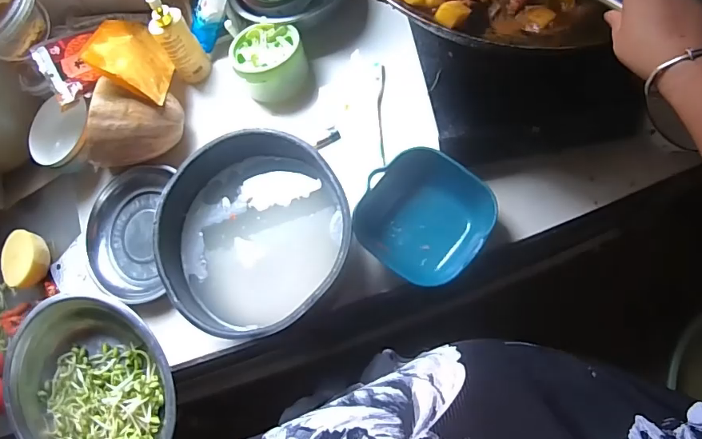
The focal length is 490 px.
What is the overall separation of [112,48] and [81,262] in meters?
0.324

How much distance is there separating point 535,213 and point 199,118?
522 millimetres

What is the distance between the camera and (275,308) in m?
0.567

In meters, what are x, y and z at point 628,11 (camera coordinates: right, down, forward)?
(0.217, -0.168, 0.323)

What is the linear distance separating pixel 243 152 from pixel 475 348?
39.0 centimetres

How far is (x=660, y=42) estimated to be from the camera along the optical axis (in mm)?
299

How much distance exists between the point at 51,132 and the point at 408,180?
595 millimetres

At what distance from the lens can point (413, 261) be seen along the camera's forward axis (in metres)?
0.618

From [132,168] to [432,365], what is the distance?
0.584 metres

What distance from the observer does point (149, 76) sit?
2.112ft

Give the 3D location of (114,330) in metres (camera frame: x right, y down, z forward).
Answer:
(-0.282, 0.129, 0.524)

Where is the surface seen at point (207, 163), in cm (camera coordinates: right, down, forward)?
(-17.8, -6.7, 58.7)

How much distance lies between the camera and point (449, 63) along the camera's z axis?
23.51 inches

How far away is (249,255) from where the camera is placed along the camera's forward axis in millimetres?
587

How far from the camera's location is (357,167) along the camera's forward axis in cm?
65.8

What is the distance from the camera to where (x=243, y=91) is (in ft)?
2.451

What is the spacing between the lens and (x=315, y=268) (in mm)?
573
